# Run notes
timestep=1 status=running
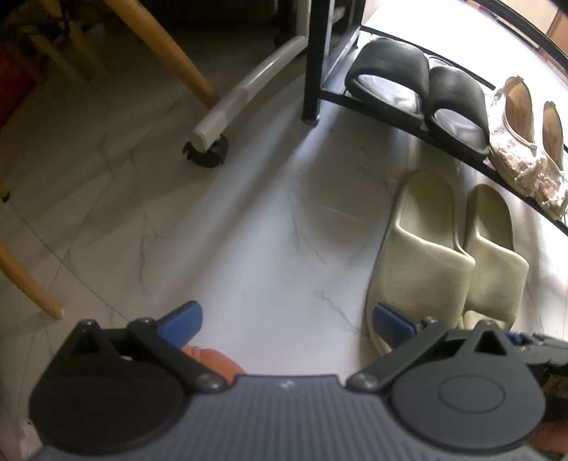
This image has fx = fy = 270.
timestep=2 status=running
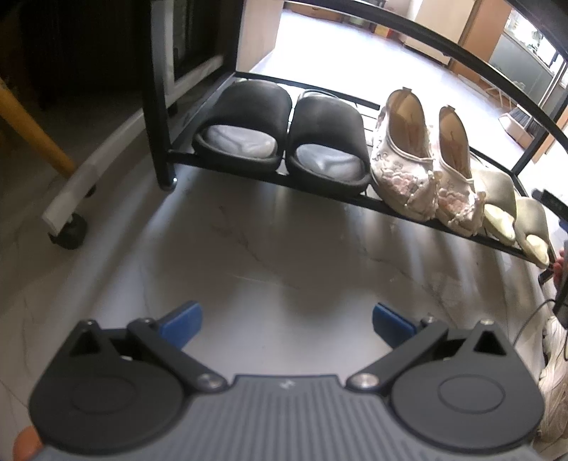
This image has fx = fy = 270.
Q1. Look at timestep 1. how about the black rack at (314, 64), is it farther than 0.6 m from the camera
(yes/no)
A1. No.

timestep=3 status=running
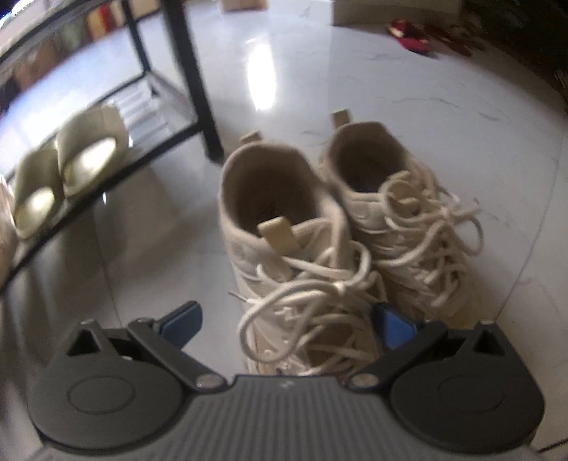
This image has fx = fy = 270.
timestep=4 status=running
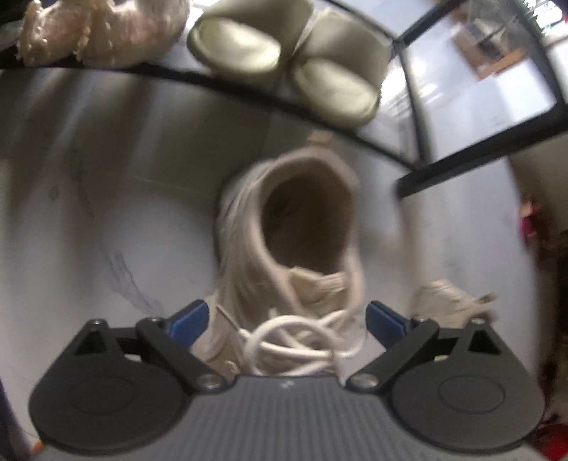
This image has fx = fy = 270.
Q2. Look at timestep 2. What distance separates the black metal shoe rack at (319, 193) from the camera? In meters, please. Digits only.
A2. 0.285

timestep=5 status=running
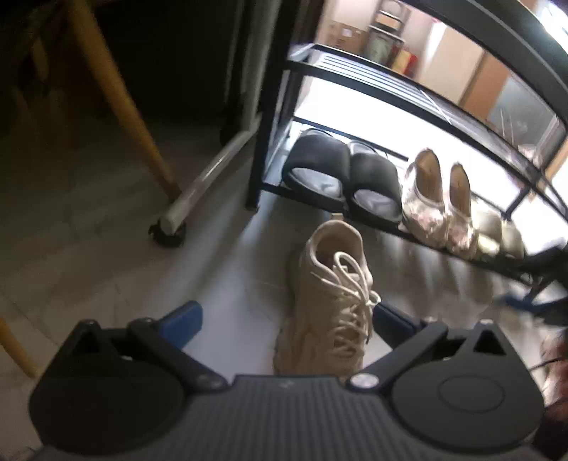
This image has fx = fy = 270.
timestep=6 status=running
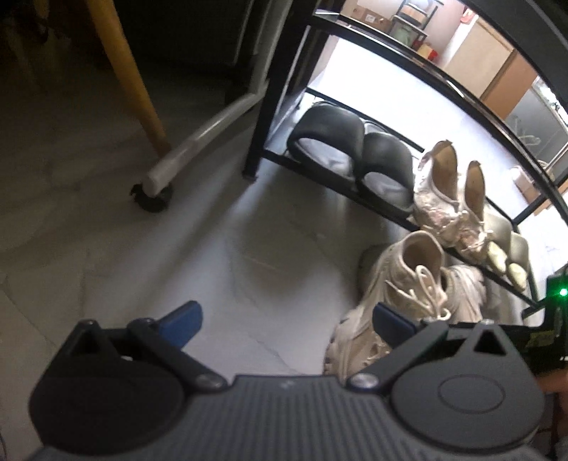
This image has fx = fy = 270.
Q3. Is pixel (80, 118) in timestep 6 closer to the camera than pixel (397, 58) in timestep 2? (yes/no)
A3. Yes.

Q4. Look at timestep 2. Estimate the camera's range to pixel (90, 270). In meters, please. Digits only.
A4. 0.234

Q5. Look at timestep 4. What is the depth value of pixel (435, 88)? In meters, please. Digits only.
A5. 0.464

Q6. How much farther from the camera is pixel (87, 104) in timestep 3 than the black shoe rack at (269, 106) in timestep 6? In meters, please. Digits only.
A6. 0.231

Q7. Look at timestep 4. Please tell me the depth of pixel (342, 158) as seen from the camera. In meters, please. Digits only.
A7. 0.282

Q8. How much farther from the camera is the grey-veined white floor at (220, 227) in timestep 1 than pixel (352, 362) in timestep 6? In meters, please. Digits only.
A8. 0.038

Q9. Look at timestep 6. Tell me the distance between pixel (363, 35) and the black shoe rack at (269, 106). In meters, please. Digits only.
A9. 0.139

